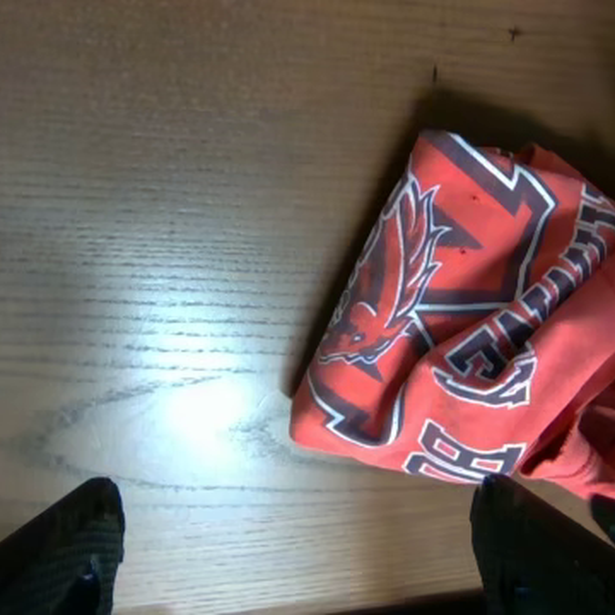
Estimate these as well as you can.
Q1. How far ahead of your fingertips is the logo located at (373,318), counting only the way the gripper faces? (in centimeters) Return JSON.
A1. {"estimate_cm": 14.3}

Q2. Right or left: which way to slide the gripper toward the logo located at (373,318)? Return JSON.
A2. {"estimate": "right"}

